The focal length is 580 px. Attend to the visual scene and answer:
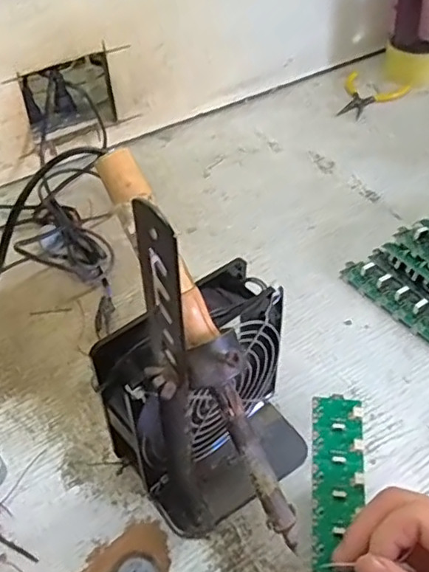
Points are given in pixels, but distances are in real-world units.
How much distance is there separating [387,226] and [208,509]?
0.339 meters

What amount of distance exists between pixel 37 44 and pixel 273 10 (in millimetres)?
331

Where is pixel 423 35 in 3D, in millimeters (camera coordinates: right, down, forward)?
(293, -351, 819)

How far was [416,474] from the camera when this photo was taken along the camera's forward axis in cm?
39.3

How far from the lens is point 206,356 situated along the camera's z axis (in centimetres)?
26.8

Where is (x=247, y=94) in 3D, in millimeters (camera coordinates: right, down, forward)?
(46, -263, 796)

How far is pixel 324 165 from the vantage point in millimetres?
678

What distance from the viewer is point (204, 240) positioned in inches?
22.70

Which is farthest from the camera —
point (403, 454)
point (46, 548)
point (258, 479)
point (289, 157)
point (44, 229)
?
point (289, 157)

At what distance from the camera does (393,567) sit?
0.284m

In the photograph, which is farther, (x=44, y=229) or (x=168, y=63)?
(x=168, y=63)

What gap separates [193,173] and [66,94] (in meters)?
0.193

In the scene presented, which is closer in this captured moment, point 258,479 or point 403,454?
point 258,479

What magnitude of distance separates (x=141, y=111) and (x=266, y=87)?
0.666 feet

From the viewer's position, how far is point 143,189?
273mm

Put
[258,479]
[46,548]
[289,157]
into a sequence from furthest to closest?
[289,157]
[46,548]
[258,479]

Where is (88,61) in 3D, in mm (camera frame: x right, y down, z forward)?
(-158, -281, 719)

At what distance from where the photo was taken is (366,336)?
485 mm

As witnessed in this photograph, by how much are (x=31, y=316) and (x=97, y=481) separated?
0.576 ft

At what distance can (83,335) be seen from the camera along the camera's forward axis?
1.593ft

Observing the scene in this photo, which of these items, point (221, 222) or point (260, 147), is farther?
point (260, 147)

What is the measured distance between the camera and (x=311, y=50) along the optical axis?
816 mm

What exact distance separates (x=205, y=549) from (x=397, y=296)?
0.867ft
